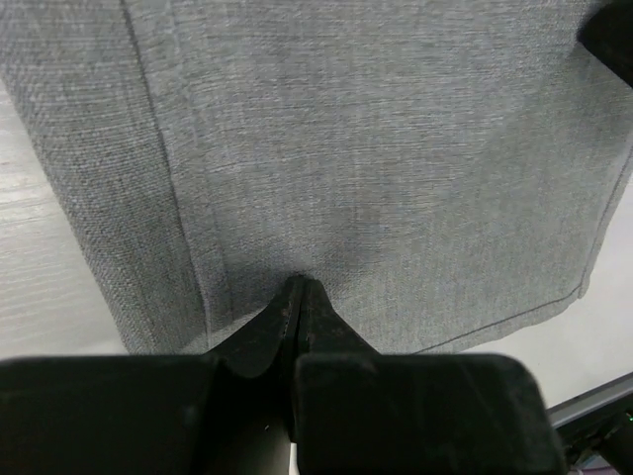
the point at (255,57) depth from viewpoint:
10.5 cm
less depth (the point at (233,350) vs the point at (585,106)):
the point at (233,350)
the point at (257,103) z-depth:
11.1 cm
the point at (593,329)-the point at (275,142) closer to camera:
the point at (275,142)
